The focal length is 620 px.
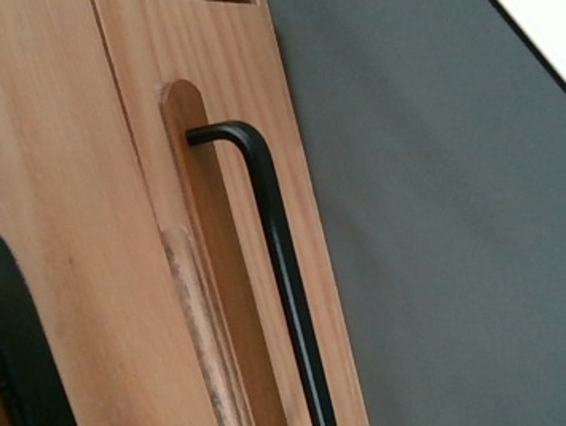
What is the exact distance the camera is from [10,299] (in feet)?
0.419

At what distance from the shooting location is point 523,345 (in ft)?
1.186

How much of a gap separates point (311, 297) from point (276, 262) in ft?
0.353

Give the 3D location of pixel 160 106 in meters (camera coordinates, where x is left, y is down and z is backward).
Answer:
(0.050, -0.043, -0.249)

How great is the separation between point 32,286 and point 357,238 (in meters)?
0.244

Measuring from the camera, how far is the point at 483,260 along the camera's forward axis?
0.359m

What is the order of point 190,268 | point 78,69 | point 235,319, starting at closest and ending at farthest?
point 78,69
point 190,268
point 235,319

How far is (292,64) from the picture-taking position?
1.231 ft

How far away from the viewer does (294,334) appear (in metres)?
0.265

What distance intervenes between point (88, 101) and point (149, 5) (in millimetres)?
67

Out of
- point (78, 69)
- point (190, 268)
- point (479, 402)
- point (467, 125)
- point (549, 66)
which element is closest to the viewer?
point (78, 69)

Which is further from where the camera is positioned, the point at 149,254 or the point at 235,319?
the point at 235,319

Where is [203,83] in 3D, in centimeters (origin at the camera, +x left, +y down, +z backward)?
(3.7, -5.9, -28.4)

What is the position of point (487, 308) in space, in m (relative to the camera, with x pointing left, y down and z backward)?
(-0.120, 0.057, -0.365)

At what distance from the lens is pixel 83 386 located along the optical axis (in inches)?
7.23

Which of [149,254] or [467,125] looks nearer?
[149,254]

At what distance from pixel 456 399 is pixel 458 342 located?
0.131ft

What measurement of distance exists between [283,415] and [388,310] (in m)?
0.122

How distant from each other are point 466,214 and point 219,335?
170 mm

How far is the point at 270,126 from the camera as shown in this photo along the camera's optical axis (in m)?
0.345

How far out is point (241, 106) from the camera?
0.317m

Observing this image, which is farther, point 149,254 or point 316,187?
point 316,187

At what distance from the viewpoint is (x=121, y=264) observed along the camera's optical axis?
211 millimetres
